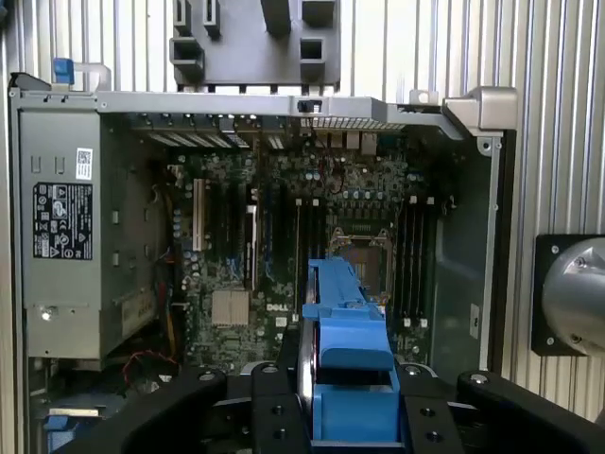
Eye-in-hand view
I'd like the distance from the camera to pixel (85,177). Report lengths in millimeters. Looks like 306 millimeters.
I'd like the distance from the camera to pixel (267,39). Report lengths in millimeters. Looks like 453 millimeters.
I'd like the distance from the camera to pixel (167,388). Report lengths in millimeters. Looks like 90 millimeters.
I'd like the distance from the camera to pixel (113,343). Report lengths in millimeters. Looks like 341 millimeters.
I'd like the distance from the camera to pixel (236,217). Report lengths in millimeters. Looks like 455 millimeters.
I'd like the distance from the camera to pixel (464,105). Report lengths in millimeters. Looks like 301 millimeters.
